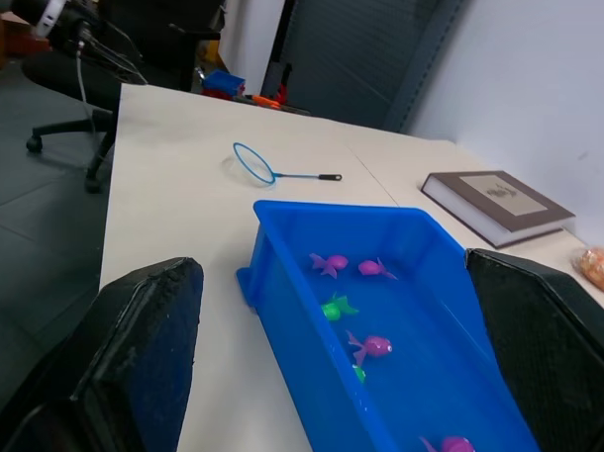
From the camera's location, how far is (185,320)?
0.277 ft

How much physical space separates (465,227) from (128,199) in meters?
0.462

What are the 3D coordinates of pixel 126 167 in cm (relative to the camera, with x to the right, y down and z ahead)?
(-19.6, -6.5, 42.9)

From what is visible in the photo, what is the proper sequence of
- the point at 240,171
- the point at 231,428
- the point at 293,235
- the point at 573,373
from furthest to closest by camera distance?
the point at 240,171
the point at 293,235
the point at 231,428
the point at 573,373

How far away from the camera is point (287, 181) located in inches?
20.02

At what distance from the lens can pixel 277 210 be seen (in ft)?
1.002

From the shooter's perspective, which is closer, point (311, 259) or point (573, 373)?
point (573, 373)

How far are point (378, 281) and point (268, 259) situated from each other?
13.6 cm

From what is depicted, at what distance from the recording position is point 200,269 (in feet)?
0.328

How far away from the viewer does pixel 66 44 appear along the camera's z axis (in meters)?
0.422

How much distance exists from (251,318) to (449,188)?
0.437 metres

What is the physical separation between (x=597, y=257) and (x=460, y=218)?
0.674 ft

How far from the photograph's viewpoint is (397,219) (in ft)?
1.188

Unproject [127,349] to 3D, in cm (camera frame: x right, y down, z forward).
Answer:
(-2.7, 1.9, 6.0)

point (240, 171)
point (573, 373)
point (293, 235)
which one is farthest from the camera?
point (240, 171)

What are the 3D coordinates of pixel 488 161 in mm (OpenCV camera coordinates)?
(443, -153, 908)

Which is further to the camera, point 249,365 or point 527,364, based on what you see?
point 249,365

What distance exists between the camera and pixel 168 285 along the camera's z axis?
0.078m

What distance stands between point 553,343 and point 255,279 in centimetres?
24.1

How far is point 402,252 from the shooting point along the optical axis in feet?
1.274

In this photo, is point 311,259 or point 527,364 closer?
point 527,364

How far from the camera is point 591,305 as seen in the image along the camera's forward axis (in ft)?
0.214

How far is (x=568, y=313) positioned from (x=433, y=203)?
1.892 feet
